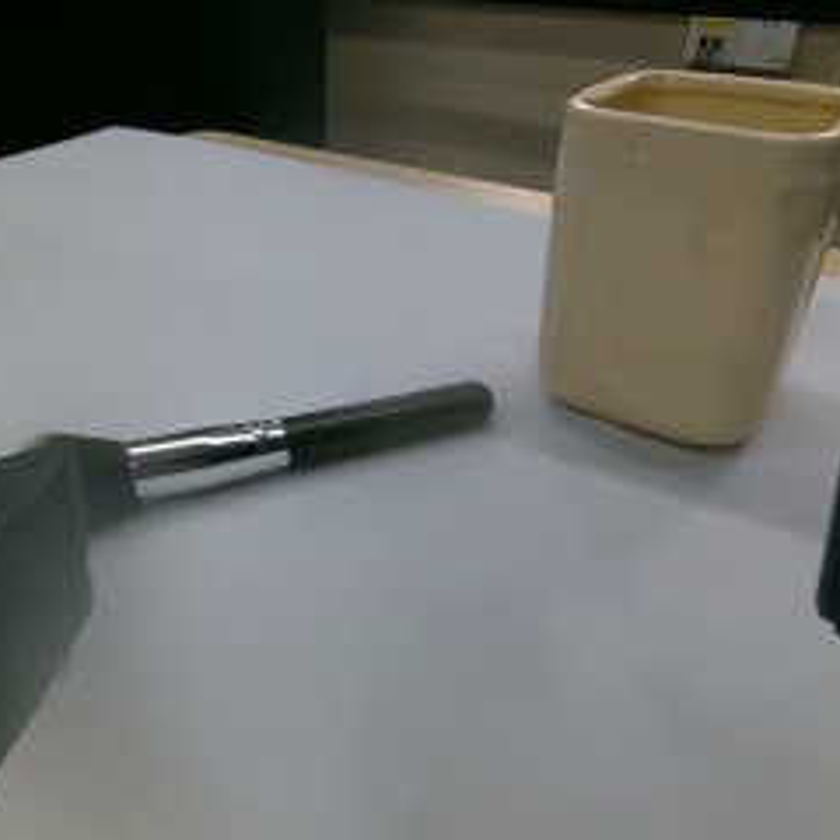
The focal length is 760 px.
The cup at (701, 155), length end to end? About 12.9 cm
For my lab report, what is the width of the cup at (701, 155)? About 8.2 cm
